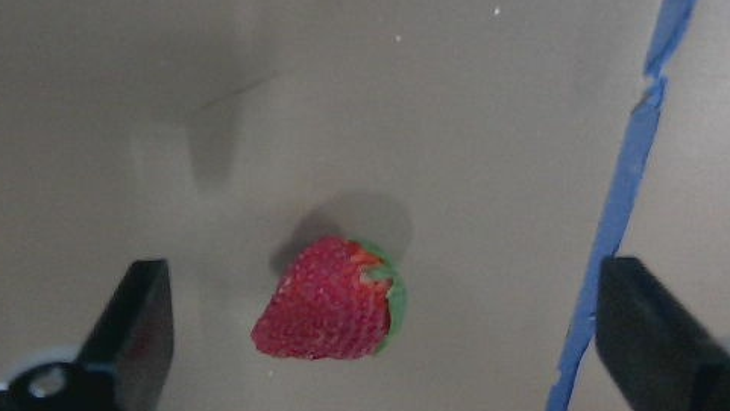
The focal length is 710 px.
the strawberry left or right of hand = Left.
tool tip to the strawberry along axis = 7 millimeters.
